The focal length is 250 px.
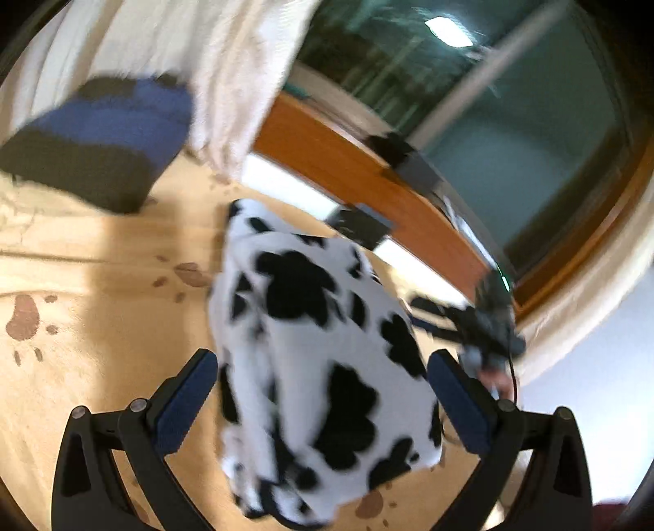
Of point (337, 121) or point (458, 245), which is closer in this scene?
point (337, 121)

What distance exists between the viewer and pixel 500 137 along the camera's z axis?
46.0 centimetres

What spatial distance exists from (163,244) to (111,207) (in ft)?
0.248

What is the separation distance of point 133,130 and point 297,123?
257 millimetres

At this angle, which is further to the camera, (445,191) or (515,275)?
(515,275)

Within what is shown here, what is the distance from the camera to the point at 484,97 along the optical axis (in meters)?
0.394

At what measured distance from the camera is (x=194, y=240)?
0.239 metres

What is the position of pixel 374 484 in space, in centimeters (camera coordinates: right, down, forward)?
(4.2, 17.2, 15.3)

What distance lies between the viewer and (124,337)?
5.41 inches

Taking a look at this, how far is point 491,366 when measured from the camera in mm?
251

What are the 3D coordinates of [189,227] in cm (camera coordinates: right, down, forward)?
(-14.7, -5.3, 24.4)

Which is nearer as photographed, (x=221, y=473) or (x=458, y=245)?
(x=221, y=473)

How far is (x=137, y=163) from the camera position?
0.185 metres

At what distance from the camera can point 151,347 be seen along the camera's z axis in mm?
149

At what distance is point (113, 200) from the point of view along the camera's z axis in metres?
0.179

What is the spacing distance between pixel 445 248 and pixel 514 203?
35.7 cm

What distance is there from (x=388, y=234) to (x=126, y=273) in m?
0.441

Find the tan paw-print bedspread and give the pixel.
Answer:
(82, 286)
